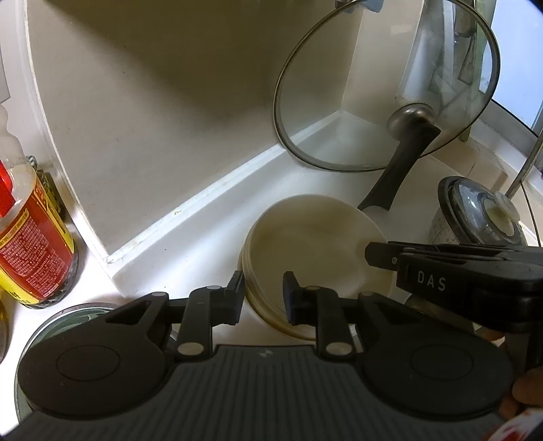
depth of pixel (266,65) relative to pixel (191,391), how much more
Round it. 19 cm
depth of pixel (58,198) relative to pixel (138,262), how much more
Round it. 5 cm
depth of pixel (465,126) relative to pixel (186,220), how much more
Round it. 7 cm
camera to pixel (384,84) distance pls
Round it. 39 cm
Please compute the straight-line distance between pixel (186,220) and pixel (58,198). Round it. 20 cm
